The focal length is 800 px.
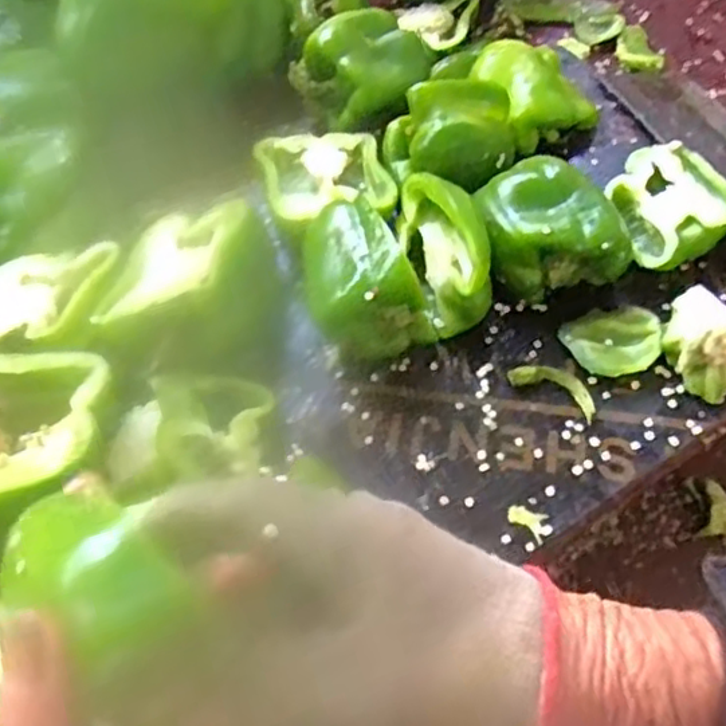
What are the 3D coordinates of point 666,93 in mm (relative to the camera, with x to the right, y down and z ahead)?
(220, -195, 562)

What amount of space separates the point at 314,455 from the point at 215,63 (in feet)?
0.934

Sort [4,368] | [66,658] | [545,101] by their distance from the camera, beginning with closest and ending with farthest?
[66,658]
[4,368]
[545,101]

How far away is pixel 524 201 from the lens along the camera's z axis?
44.0cm

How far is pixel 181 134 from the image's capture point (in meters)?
0.530

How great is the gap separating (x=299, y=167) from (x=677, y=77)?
0.296 m

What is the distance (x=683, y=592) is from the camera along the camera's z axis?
74.3 centimetres

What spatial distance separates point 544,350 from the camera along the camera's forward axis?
0.438 meters

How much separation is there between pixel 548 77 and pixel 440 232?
16.6cm

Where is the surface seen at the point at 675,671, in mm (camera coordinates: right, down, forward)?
(85, 83, 217)

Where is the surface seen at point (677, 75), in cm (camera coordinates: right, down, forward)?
(23.5, -21.5, 57.9)

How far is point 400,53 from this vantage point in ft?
1.776

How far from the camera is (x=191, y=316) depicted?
42.9 centimetres

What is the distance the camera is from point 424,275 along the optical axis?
45.1 cm

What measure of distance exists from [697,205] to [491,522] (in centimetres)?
22.2

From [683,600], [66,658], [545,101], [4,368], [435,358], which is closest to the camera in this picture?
[66,658]

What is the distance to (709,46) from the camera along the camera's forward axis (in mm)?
616

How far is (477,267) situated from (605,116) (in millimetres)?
214

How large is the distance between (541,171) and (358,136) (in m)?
0.133

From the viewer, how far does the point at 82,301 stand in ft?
1.428

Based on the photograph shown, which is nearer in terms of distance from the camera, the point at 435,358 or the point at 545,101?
the point at 435,358

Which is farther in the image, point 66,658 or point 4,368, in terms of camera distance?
point 4,368

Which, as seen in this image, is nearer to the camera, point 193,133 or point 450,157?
point 450,157
